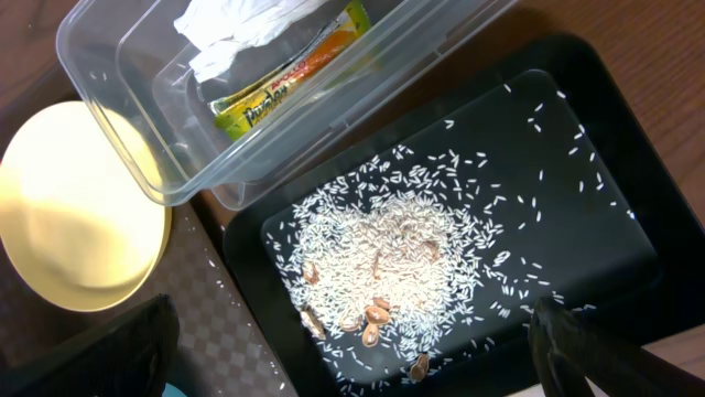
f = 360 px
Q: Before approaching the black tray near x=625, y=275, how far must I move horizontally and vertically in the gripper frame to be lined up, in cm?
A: right by 18.2 cm, then down by 7.4 cm
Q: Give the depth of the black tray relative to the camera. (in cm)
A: around 23.5 cm
